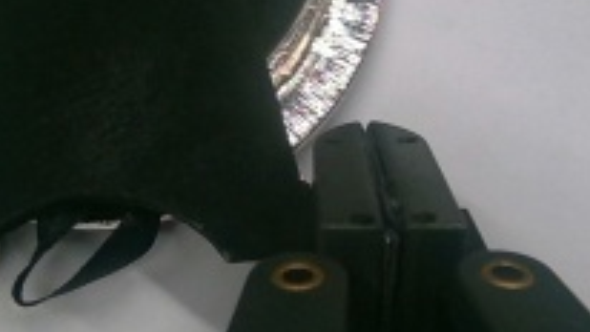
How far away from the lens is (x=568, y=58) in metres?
0.14

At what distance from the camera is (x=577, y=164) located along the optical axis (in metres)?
0.13

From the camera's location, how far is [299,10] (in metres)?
0.13

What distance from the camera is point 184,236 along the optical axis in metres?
0.12

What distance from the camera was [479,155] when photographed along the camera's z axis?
12.8 centimetres

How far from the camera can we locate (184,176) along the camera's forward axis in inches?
3.52

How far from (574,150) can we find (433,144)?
0.03 metres

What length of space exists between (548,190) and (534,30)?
0.04 m

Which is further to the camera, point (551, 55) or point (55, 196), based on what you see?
point (551, 55)

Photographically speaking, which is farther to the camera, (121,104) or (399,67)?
(399,67)

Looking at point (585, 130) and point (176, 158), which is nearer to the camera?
point (176, 158)

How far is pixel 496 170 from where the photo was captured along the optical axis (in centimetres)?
12.7

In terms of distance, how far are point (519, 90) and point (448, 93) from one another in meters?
0.02

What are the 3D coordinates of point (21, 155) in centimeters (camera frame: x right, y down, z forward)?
(-4.4, -0.2, 10.2)

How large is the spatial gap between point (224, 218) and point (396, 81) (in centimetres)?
6.2

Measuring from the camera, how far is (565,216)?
0.405 ft

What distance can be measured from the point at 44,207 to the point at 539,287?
7.6cm

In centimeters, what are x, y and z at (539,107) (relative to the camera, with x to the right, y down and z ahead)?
(5.4, -1.3, 13.5)

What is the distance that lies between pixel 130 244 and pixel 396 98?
0.06m

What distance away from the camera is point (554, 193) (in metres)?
0.13

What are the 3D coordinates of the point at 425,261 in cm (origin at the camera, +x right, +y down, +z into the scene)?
(1.6, 1.1, 7.4)
